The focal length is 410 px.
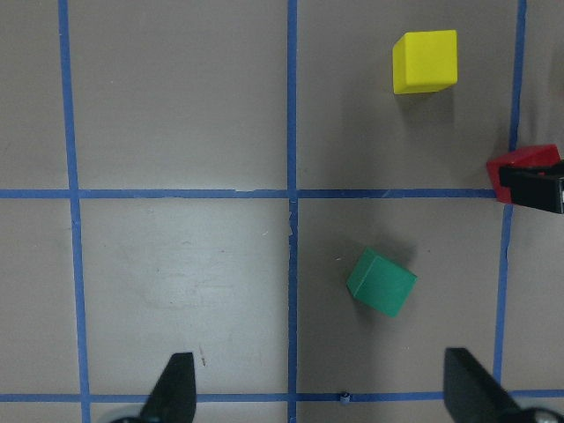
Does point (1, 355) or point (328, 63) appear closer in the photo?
point (328, 63)

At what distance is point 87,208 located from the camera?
17.67 inches

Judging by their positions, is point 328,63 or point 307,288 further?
point 307,288

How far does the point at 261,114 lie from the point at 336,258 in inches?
7.06

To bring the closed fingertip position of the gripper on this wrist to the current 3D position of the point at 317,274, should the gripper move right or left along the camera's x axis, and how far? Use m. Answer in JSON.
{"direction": "right", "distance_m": 0.025}

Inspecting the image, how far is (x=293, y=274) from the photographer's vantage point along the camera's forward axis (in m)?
0.461

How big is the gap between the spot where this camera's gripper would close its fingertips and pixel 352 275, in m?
0.298

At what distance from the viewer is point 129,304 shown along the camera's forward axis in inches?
18.21

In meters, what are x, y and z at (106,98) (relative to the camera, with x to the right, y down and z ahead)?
(-0.190, -0.122, 0.435)

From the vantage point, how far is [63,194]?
0.447 meters

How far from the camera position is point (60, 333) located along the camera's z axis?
465mm

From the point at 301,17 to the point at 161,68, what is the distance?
0.515 ft

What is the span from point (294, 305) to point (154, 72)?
29.6 centimetres

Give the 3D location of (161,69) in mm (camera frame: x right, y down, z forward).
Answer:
(-130, -152, 433)

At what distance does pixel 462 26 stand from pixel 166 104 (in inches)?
12.80

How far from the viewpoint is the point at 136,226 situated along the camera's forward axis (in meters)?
0.452

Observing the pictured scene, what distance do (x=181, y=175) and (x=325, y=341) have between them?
249 millimetres

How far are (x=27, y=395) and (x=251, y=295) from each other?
288 mm

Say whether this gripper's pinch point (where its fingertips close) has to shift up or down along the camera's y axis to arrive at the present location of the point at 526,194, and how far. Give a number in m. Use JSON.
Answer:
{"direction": "up", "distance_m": 0.074}

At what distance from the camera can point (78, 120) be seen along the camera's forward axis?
43.7cm

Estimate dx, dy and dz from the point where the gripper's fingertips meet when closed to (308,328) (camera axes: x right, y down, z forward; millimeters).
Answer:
(16, 75, 309)

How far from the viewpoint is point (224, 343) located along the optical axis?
1.541 ft

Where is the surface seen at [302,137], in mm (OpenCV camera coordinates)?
(20, -83, 443)

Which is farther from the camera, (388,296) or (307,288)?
(307,288)

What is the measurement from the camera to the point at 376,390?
479 mm
